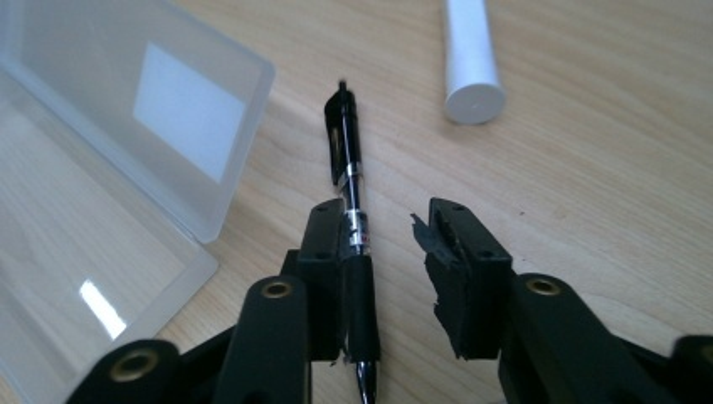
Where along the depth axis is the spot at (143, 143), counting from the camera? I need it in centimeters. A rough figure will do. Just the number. 15
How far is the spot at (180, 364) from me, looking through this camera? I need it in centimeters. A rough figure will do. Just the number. 6
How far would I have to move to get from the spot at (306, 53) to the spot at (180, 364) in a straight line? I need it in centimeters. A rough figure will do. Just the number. 19
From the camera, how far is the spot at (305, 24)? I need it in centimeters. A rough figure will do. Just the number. 22
